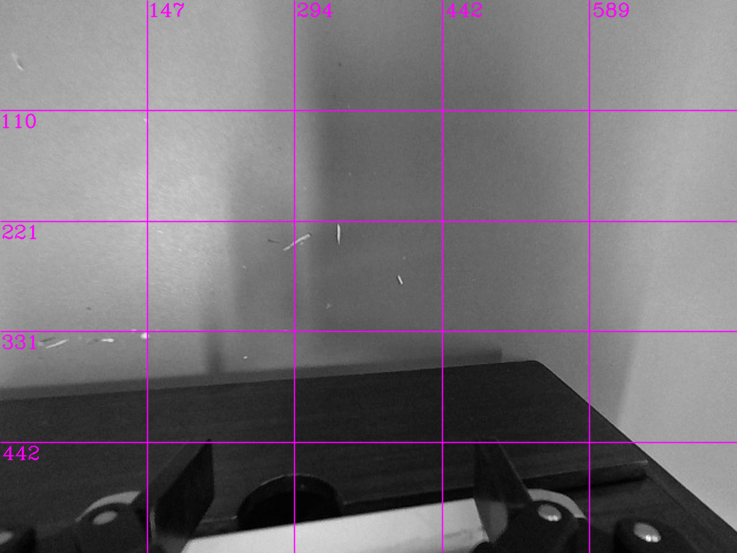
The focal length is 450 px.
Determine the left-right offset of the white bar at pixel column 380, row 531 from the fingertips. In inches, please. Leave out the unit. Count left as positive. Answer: -0.5
